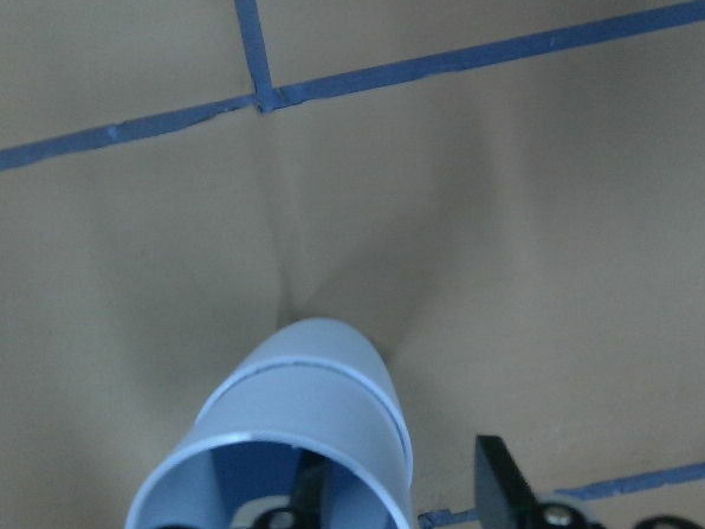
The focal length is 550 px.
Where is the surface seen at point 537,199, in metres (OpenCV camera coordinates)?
(0.093, -0.033, 0.274)

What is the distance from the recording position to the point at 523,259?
0.915 ft

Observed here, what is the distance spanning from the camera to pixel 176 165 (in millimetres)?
277

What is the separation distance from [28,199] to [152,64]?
0.09 meters

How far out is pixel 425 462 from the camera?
0.30 meters

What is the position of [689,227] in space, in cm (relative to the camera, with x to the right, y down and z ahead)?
(17.2, -1.9, 27.4)

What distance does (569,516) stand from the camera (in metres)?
0.11

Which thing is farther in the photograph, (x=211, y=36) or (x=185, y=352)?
(x=185, y=352)

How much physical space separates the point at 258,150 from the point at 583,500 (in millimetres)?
258

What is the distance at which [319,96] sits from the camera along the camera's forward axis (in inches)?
10.59

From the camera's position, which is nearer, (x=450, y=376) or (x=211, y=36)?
(x=211, y=36)

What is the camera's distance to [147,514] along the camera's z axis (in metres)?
0.15

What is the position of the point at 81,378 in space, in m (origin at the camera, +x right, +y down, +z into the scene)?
(-0.146, 0.061, 0.298)

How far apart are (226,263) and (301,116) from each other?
84mm

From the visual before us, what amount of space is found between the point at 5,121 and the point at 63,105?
31 millimetres

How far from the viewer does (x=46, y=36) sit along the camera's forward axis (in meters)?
0.27

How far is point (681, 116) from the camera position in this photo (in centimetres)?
26.5

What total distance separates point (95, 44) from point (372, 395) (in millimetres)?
218

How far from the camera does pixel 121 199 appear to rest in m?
0.28

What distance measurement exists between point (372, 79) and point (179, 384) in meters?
0.19
